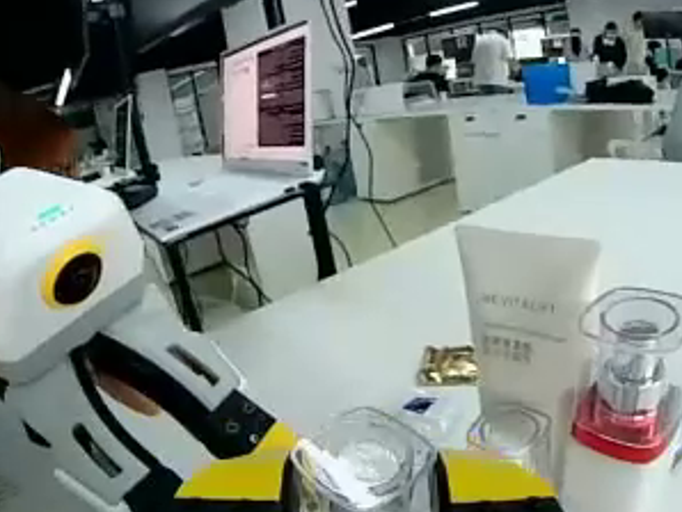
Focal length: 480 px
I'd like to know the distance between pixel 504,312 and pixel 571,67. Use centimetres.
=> Estimated: 297 centimetres.
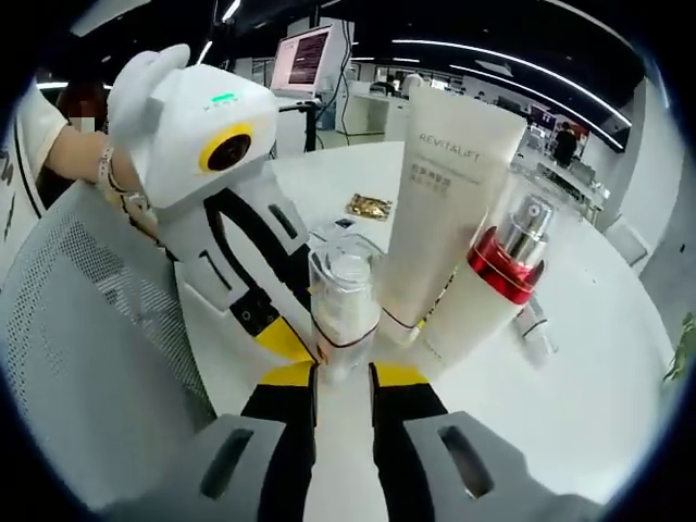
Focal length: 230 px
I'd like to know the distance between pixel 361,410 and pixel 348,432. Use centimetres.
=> Estimated: 2 centimetres.
